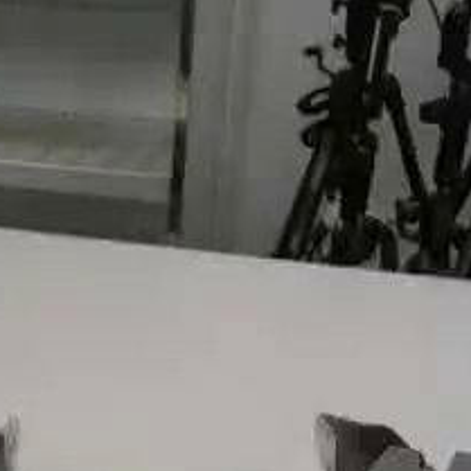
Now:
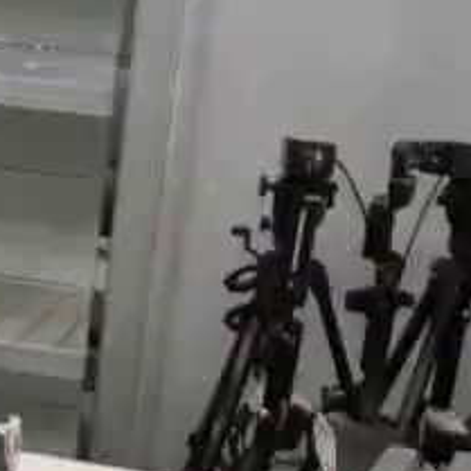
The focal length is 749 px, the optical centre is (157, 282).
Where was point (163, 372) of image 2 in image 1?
[238, 201]
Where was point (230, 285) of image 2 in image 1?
[304, 108]
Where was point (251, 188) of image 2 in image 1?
[325, 4]
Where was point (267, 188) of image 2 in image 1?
[340, 3]
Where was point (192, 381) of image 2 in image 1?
[267, 208]
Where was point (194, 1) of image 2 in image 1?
out of view
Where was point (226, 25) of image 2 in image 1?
out of view
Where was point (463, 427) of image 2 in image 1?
out of view
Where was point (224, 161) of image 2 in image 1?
out of view
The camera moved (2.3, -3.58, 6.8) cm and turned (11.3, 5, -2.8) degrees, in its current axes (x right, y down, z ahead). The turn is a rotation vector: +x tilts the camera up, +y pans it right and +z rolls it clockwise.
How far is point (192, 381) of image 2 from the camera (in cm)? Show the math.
In image 1: (267, 208)
Lens distortion: small
Without the rotation = (267, 208) rotated by (-11.3, -5, 2.8) degrees = (201, 360)
Shift in y = 360 - 381 = -21 px
Pixels from centre = 360 - 282 = 78 px
Depth = (focal length * move down - pixels from centre * move ahead) / shift = (749 * (-3.58) - 78 * 6.8) / (-21) = (-2681.42 - 530.4) / (-21) = -3211.82 / (-21) = 152.9 cm
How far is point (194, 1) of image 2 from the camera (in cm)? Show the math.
In image 1: out of view, so can't triangulate
Depth by eye ≈ 146.4 cm
